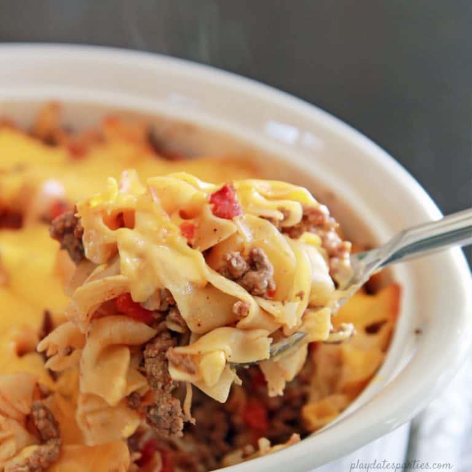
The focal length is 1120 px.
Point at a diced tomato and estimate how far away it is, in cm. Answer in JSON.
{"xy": [133, 308], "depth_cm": 35.1}
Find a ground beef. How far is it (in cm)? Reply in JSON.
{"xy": [162, 388], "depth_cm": 34.6}
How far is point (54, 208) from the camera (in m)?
0.457
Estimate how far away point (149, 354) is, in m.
0.349
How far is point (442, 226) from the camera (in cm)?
37.2
